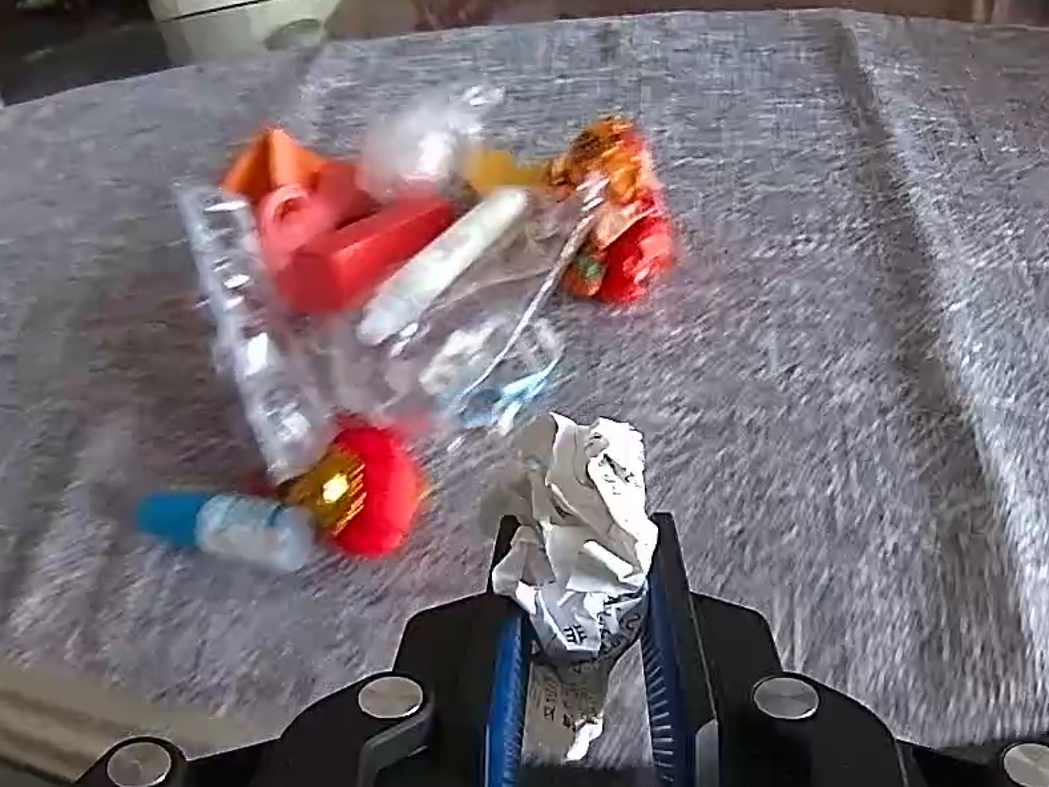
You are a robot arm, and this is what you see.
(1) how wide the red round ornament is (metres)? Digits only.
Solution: 0.033
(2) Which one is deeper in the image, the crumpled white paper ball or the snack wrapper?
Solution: snack wrapper
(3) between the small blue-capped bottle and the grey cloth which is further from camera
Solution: grey cloth
